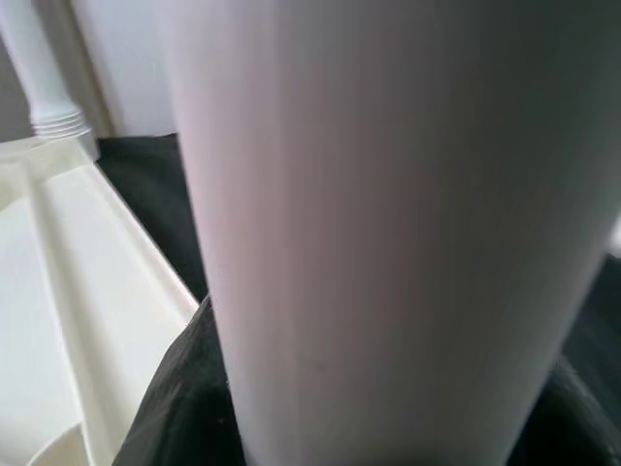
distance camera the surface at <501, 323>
about 50 millimeters
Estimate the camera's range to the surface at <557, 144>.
about 42 millimeters
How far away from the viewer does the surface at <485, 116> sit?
about 39 millimeters
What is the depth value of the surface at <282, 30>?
about 40 millimeters
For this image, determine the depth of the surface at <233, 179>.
about 51 millimeters
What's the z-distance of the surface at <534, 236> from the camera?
about 46 millimeters
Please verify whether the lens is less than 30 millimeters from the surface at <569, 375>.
no
